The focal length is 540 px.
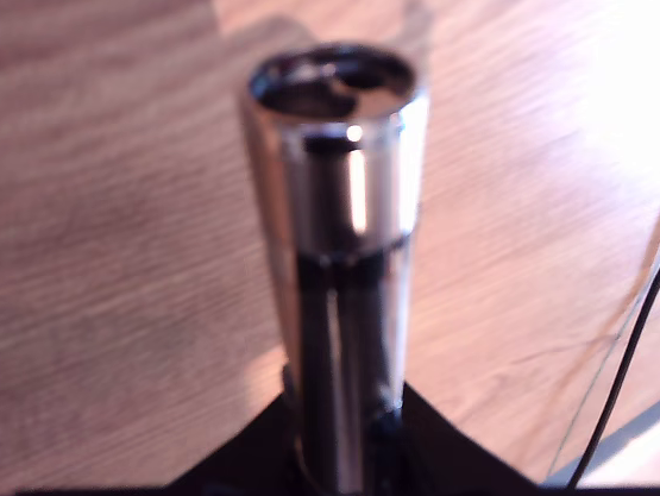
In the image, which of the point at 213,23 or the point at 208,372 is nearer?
the point at 213,23

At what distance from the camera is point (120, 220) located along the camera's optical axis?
119mm

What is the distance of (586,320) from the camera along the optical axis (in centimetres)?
25.6

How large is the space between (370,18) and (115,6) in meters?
0.058

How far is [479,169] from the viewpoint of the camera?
0.565ft

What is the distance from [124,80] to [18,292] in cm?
5.0

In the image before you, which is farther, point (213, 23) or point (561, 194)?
point (561, 194)

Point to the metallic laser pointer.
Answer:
[344, 209]

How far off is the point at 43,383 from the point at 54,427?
1.4 centimetres

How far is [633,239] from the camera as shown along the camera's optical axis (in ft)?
0.804

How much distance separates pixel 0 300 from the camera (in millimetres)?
113

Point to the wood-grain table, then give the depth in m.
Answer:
(83, 234), 0.116 m

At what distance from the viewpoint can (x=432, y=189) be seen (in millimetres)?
165

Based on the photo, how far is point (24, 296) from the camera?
0.115 metres

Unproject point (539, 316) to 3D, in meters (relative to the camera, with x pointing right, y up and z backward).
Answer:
(0.090, -0.030, -0.232)

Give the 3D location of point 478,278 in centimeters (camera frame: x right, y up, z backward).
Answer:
(5.5, -1.1, -19.7)

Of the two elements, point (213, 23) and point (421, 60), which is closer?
point (213, 23)

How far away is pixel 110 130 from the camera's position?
0.111 meters

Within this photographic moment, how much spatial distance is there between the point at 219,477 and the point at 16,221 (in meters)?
0.067
